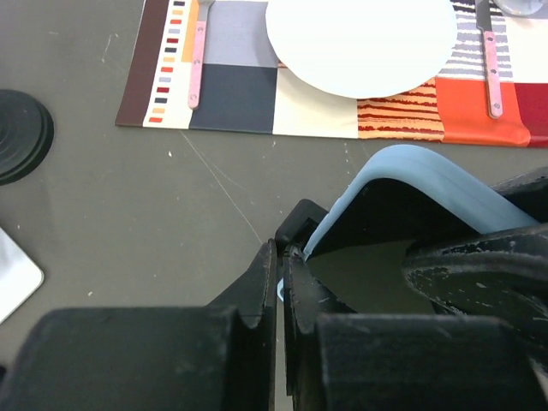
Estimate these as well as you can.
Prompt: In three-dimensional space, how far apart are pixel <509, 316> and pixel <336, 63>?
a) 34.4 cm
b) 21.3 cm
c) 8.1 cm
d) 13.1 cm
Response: a

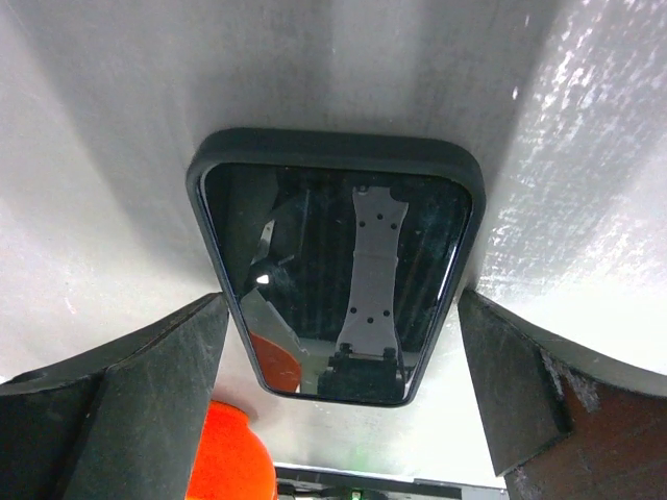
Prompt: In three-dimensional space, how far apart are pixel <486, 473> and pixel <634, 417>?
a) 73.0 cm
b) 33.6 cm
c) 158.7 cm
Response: b

